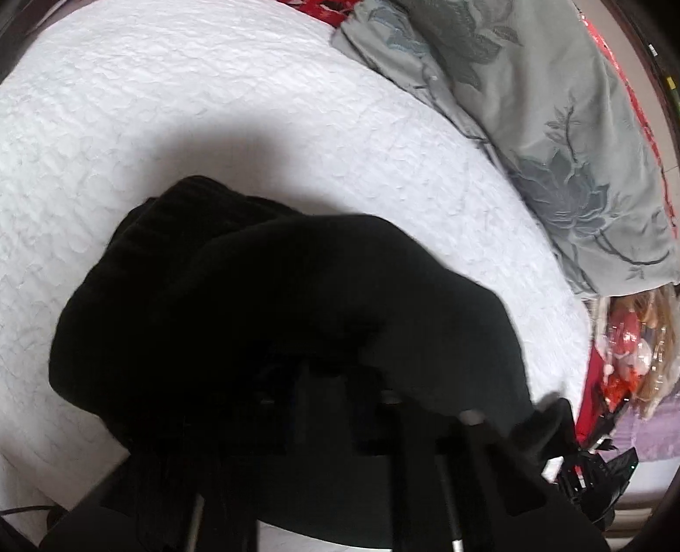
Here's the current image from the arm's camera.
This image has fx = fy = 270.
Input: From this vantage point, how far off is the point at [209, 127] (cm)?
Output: 12.9 centimetres.
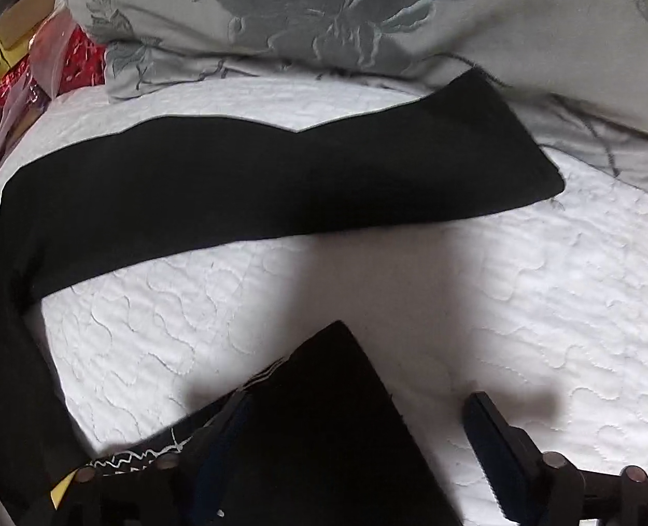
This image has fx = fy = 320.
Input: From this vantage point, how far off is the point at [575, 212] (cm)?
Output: 13.8 centimetres.
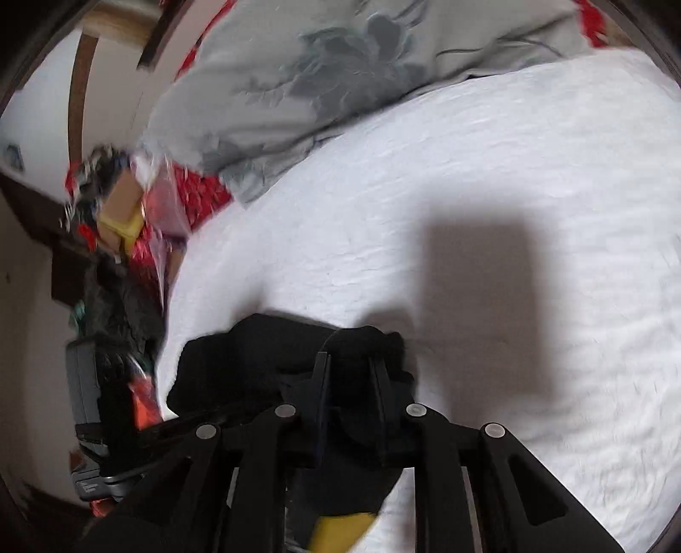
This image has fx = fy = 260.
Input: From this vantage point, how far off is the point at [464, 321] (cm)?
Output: 13.5 centimetres.
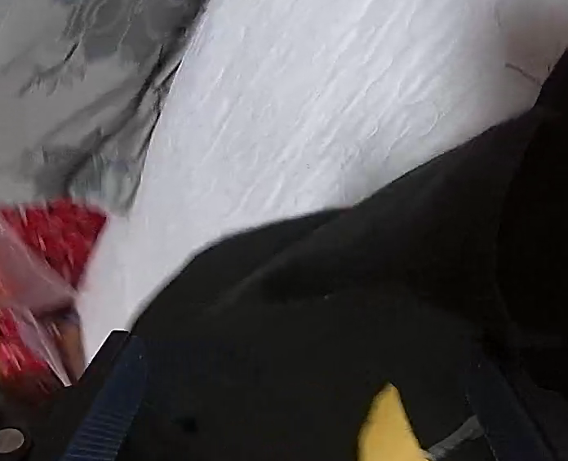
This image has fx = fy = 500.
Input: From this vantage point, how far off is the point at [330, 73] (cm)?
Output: 25.5 centimetres.
